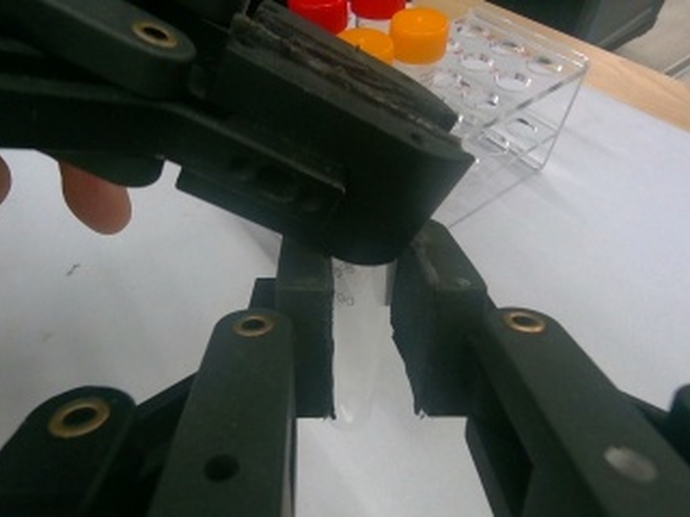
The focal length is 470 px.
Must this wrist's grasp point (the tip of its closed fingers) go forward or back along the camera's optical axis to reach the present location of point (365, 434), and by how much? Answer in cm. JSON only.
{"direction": "forward", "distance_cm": 8.1}

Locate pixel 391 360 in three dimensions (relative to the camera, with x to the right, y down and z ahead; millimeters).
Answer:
(21, 47, 214)

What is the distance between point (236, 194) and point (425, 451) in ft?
0.524

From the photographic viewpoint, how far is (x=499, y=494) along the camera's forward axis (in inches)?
3.16

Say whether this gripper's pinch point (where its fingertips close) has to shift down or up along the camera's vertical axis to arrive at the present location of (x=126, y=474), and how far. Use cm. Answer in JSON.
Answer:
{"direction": "down", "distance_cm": 2.4}

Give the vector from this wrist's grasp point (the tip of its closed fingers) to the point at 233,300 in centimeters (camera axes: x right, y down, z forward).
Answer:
(-6.0, 1.5, 12.1)

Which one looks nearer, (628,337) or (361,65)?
(361,65)

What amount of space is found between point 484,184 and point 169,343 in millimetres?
196

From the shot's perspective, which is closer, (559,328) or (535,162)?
(559,328)

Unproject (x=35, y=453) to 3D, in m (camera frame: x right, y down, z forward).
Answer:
(-0.040, 0.025, 0.059)

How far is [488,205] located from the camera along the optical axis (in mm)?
277

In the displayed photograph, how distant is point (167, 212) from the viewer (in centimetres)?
27.2

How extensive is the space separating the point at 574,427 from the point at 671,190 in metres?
0.286

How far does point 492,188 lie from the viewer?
281 mm

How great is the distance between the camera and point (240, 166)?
0.060 metres

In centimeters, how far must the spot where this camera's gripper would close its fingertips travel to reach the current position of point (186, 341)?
13.7

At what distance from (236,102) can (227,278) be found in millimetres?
194

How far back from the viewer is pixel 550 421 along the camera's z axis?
0.207ft

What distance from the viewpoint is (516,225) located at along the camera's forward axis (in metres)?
0.268

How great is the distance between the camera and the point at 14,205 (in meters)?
0.273

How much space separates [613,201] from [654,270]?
2.00 inches

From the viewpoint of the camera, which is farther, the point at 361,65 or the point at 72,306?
the point at 72,306

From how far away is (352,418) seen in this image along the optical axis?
19.5cm

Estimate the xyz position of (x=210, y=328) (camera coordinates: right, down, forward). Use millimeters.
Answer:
(-65, 34, 224)

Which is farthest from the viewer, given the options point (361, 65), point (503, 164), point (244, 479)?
point (503, 164)

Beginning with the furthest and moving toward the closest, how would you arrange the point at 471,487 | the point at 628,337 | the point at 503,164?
the point at 503,164
the point at 628,337
the point at 471,487

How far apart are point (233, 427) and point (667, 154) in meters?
0.344
